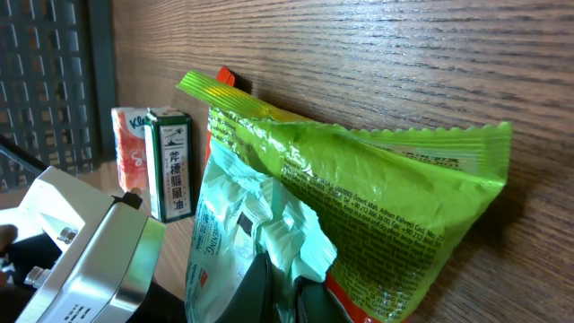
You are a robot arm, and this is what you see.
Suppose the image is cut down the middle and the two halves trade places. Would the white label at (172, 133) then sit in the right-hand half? yes
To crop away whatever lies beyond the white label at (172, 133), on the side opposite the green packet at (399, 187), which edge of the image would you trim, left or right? left
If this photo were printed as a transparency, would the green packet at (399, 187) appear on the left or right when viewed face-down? left
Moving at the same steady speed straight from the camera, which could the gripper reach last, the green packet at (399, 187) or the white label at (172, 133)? the white label
